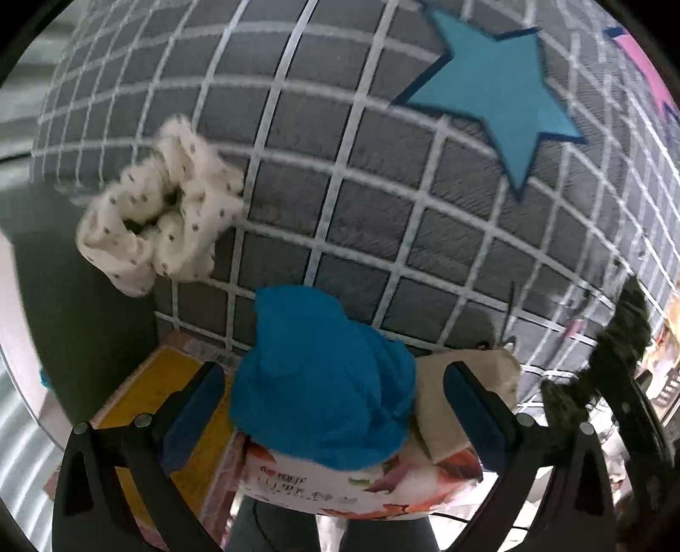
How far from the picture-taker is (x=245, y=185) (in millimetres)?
119

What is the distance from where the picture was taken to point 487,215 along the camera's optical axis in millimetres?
115

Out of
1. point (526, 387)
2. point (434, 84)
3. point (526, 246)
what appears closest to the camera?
point (434, 84)

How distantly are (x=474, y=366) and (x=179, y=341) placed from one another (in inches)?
7.39

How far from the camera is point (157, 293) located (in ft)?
0.486

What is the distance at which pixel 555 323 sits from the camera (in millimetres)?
134

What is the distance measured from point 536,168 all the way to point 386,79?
0.308 feet

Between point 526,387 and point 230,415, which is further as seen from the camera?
point 526,387

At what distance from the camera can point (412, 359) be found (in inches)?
4.63

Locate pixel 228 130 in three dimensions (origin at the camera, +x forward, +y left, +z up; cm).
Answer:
(10.7, 5.4, 8.1)

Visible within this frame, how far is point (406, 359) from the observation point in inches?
4.58

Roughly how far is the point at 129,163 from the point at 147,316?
0.103 meters

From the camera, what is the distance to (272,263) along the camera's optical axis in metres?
0.134

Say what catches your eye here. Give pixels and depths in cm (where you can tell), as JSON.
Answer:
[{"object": "crumpled blue scrunchie", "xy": [323, 382], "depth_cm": 9.8}, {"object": "box", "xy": [85, 306]}]

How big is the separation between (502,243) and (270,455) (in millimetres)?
166

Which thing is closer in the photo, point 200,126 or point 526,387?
point 200,126

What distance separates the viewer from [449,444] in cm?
10.8

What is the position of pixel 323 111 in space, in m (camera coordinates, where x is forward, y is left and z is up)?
(0.103, 0.005, 0.084)
